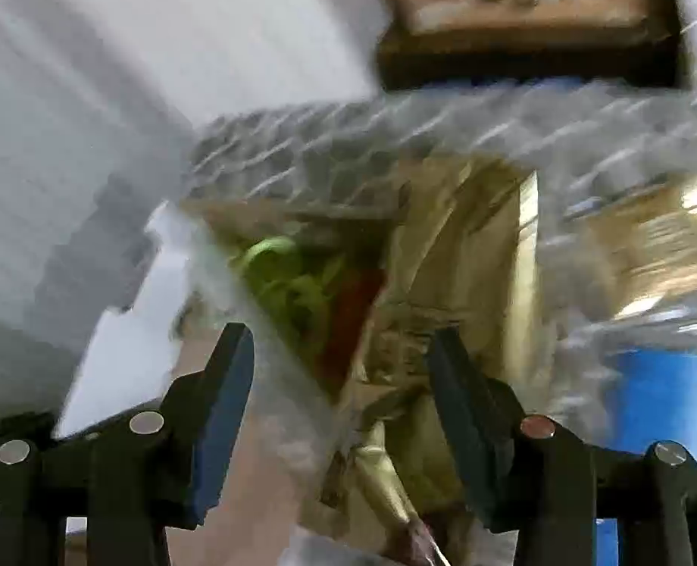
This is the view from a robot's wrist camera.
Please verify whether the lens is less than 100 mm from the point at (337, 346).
nope
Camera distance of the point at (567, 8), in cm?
46.6 cm.
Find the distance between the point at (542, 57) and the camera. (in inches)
Estimated at 20.4 in.
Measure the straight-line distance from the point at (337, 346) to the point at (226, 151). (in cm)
About 23.4 cm apart.
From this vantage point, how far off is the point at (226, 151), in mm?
Depth: 366 mm.
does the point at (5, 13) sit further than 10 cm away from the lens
yep
